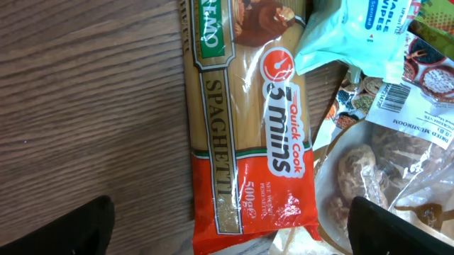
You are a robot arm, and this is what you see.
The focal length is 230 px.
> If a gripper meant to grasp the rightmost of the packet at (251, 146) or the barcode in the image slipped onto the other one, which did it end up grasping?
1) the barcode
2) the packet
2
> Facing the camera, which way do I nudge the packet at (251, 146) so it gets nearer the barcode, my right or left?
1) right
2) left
2
